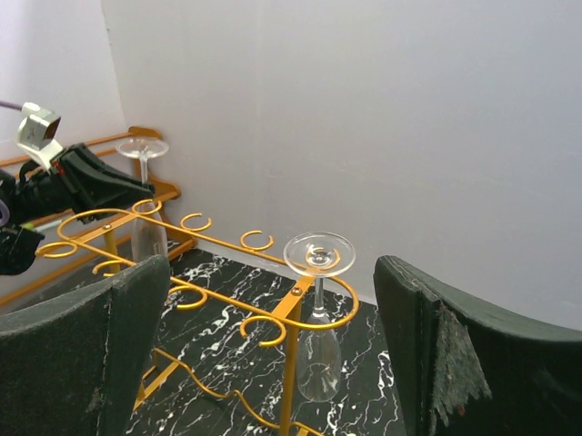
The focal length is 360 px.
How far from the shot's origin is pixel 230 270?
87.2cm

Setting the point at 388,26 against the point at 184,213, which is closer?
the point at 388,26

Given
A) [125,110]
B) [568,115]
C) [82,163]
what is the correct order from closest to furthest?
[82,163]
[568,115]
[125,110]

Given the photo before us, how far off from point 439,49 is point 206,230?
0.67 m

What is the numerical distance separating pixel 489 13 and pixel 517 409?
0.63 m

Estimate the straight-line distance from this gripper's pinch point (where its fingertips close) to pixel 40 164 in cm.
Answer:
45.7

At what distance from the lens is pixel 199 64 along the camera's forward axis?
0.76 meters

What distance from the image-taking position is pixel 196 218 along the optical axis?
0.94 meters

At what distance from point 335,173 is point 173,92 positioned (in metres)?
0.42

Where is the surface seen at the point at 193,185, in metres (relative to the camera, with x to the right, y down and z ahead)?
(-0.249, -0.090, 0.905)

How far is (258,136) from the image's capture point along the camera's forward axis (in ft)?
2.54

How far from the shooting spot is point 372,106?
2.138 ft

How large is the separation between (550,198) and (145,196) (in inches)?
25.48

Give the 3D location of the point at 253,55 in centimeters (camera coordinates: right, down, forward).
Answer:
(-7.6, -32.8, 70.4)

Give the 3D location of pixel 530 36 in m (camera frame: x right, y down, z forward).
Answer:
(0.351, -0.271, 0.519)

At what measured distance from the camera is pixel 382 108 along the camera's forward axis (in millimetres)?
646

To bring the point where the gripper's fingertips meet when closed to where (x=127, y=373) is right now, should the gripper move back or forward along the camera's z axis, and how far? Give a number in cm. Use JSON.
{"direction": "back", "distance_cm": 4.2}

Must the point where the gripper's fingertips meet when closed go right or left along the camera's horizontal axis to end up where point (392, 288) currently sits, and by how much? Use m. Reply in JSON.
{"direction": "right", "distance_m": 0.044}

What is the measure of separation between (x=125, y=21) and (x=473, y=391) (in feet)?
3.11

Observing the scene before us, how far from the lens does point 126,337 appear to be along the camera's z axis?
0.351 feet

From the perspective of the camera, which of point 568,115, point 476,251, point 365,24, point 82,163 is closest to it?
point 82,163

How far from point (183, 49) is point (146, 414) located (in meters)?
0.70

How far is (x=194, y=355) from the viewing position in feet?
2.12

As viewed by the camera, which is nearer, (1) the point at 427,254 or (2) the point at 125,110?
(1) the point at 427,254

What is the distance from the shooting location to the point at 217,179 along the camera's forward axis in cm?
86.6

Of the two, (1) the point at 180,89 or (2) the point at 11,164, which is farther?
(1) the point at 180,89

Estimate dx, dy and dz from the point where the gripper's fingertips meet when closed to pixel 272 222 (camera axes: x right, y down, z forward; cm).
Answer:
(-3.7, -1.3, 69.9)
